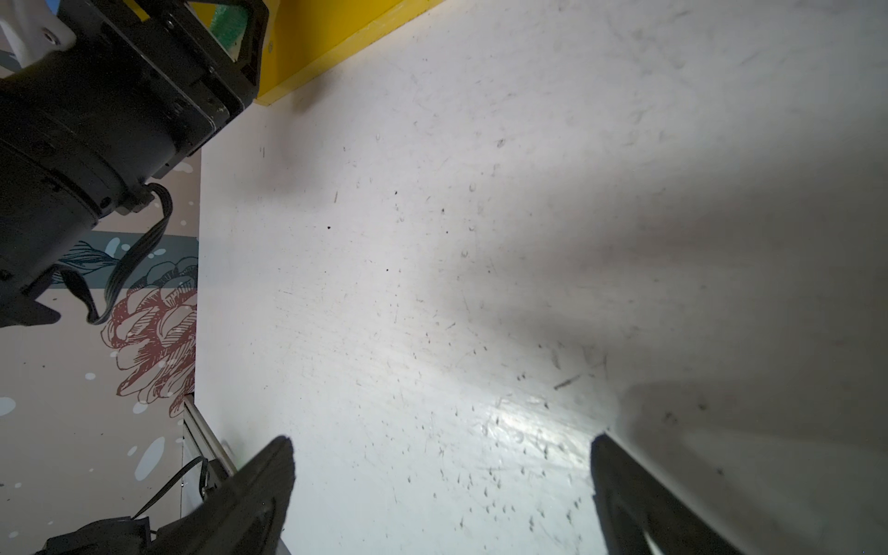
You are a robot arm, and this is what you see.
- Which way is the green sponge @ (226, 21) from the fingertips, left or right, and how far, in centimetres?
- Left 13.5 centimeters
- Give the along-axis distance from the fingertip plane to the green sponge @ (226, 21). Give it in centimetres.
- 17.2 centimeters
